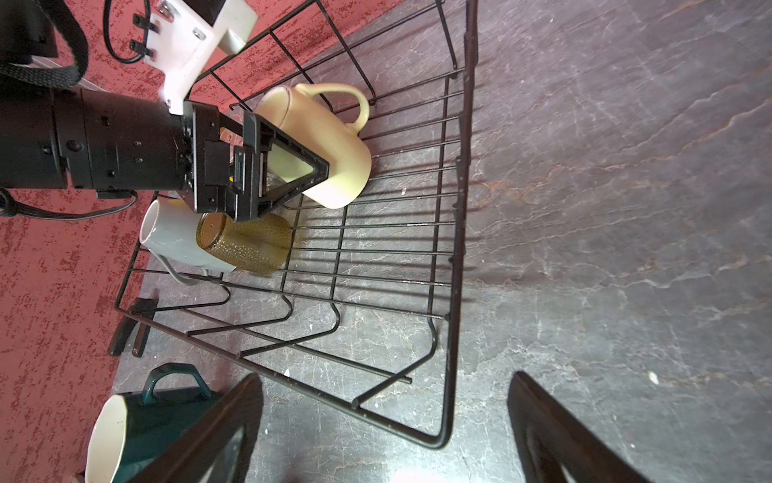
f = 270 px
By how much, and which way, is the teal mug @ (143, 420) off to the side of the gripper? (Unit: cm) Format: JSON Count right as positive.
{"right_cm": -24.2}
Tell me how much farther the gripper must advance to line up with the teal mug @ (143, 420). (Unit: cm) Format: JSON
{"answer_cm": 10.3}
